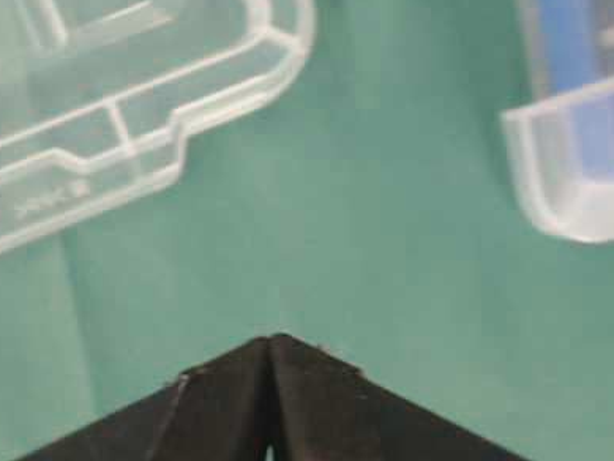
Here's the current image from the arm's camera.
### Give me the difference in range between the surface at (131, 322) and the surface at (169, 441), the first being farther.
22.7 cm.

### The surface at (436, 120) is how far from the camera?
34.0 cm.

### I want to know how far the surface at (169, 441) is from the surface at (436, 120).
25.5 cm.

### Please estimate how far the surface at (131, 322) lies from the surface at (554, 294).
14.3 cm.

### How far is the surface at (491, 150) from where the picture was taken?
34.4 cm.

